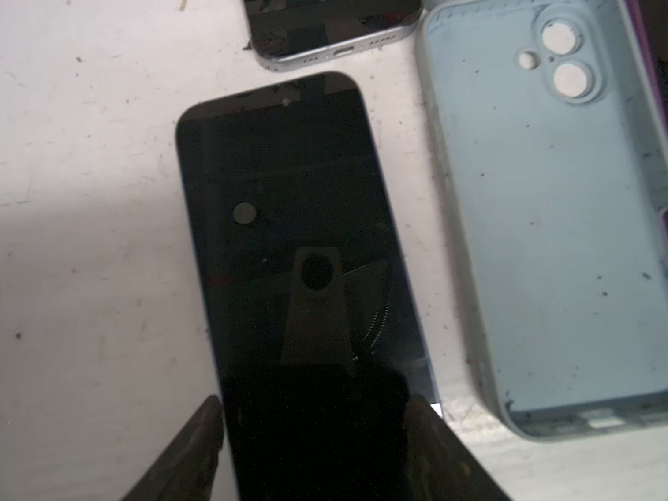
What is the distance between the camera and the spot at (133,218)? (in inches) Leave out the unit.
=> 4.3
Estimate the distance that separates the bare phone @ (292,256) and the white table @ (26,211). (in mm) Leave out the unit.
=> 108
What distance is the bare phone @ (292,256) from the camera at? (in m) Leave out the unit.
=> 0.105
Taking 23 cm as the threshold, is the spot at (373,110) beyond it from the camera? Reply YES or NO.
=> NO
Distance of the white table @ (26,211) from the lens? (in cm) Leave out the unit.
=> 10.8
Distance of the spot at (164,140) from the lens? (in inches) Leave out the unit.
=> 4.5
